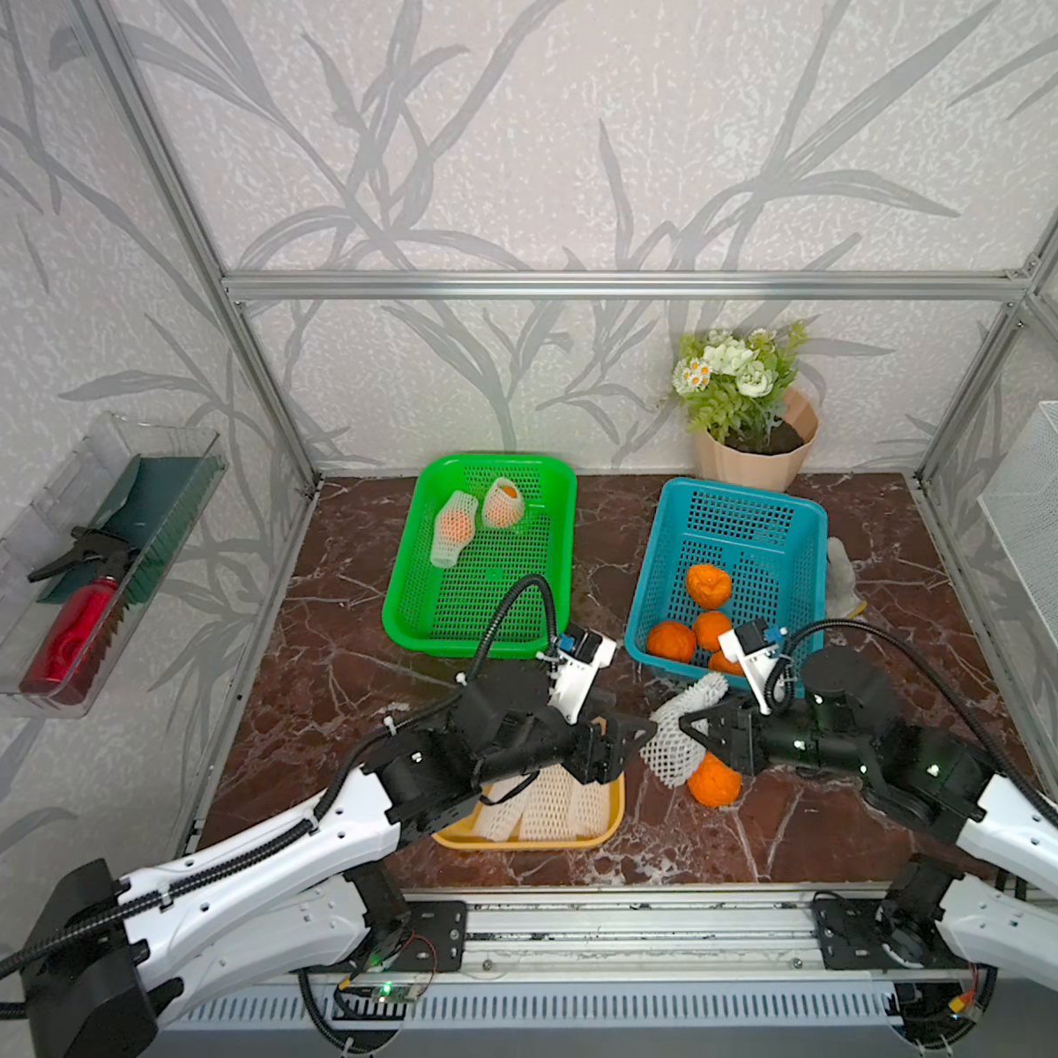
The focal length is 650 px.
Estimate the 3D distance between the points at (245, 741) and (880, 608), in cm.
97.1
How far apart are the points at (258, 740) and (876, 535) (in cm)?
103.4
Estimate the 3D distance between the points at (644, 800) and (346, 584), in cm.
58.6
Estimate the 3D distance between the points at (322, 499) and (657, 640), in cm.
68.6
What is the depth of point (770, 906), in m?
0.78
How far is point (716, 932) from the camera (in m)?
0.76
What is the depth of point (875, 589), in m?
1.07
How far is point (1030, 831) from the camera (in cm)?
49.2
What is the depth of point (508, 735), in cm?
56.1
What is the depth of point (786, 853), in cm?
81.4
